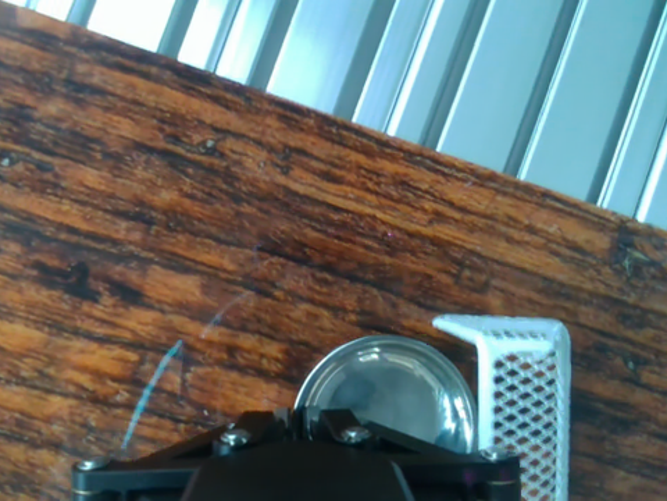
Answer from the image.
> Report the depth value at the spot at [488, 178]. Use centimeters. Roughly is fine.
Depth: 28 centimeters.
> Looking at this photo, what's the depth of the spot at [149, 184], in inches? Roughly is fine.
Roughly 10 inches from the viewpoint.
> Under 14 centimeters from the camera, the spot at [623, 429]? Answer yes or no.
no
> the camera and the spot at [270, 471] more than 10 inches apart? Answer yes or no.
no
